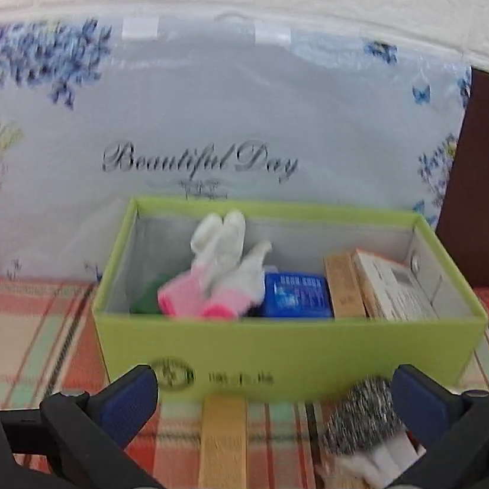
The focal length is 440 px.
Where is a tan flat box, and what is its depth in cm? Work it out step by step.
Position in the image: (224, 443)
Edge pixels: (199, 444), (247, 444)
Apparent span = 247 - 199 = 48 px
True span: about 3.1 cm
Distance from the camera = focal length * true span / apparent span = 440 * 3.1 / 48 = 28.4 cm
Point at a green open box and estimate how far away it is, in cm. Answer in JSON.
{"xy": [280, 354], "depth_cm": 28.6}
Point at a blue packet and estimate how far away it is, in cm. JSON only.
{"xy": [298, 295], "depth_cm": 34.6}
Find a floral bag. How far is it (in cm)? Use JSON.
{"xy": [209, 141], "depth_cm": 36.0}
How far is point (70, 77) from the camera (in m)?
0.31
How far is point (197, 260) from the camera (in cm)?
32.3
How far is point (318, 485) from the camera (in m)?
0.27
